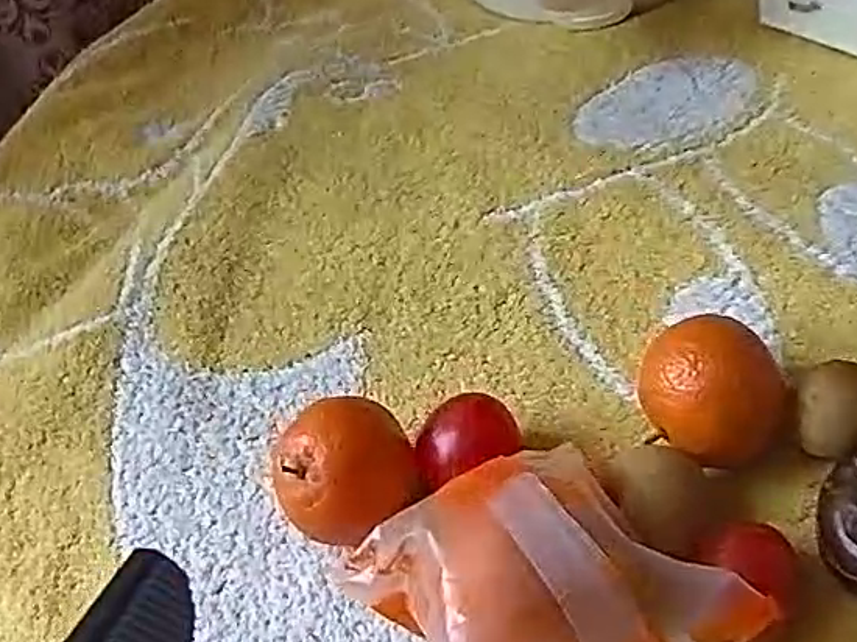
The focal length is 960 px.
Find the depth of the red fruit at (474,427). Roughly is fine. Tell me briefly.
=> 25 centimeters or so.
How broad is the orange at (708,384)? Roughly is fine. Tell me briefly.
=> roughly 4 centimeters
What's the distance from my viewpoint to the orange at (708,384)? Roughly is fine. Answer in a sentence.
=> It's 23 centimeters away.
